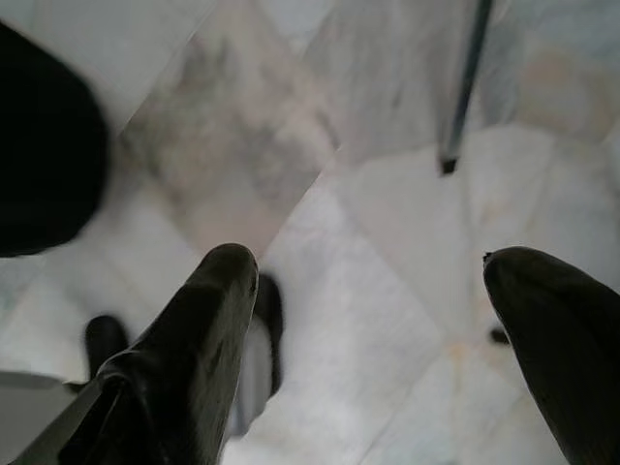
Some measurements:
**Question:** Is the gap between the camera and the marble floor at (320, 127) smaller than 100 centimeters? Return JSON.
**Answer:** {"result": true}

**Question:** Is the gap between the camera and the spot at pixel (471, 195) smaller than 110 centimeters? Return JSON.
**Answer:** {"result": true}

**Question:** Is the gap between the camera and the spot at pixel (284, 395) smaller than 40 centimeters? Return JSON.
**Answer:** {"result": false}

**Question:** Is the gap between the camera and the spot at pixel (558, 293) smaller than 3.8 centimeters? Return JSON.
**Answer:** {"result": false}

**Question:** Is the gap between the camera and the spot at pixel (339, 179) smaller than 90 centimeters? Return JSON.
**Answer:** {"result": true}

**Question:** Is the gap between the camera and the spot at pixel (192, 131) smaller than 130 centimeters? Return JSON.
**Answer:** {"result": true}

